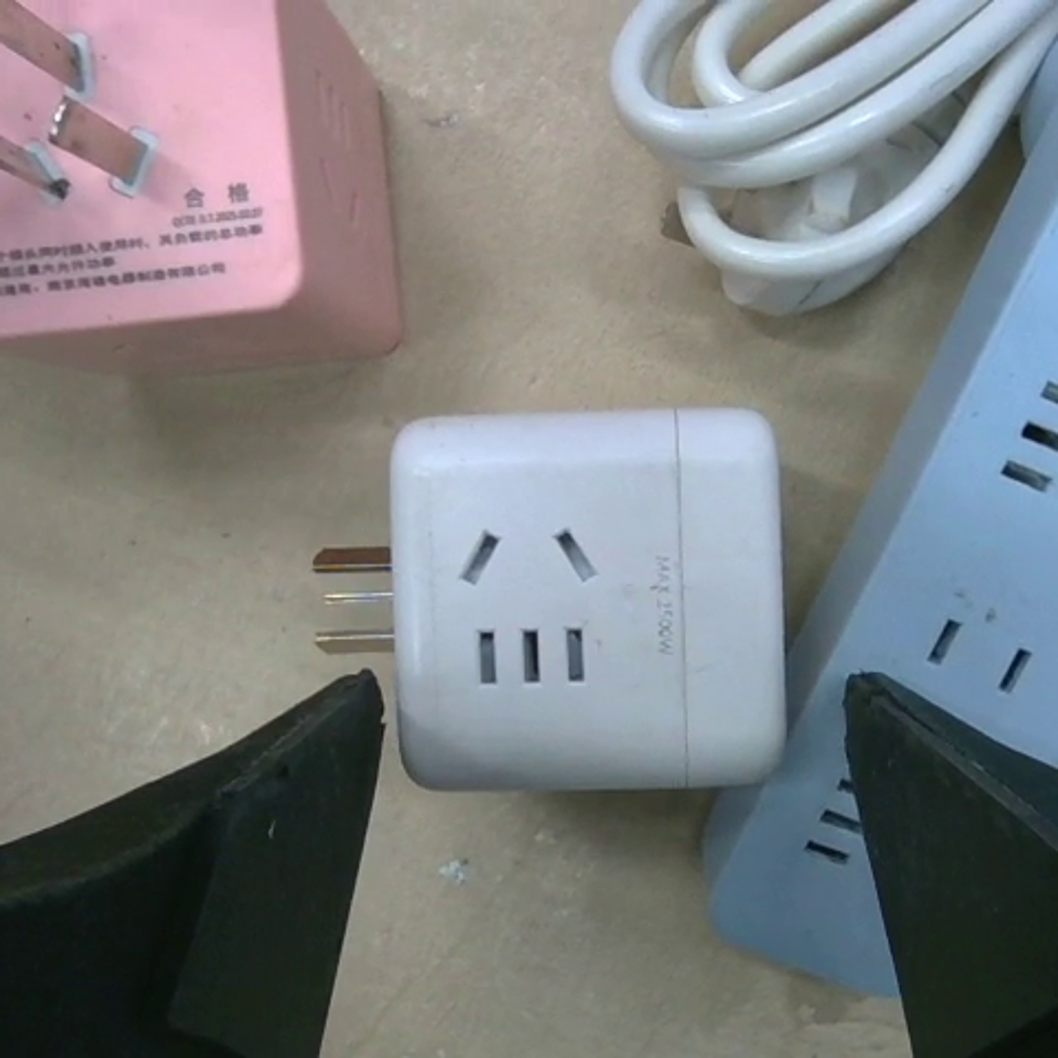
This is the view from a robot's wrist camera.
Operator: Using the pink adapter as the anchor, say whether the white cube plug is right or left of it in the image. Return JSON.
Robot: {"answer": "right"}
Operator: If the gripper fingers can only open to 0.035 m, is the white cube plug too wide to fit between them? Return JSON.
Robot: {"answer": true}
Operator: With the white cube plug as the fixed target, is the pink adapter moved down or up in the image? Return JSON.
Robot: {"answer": "down"}
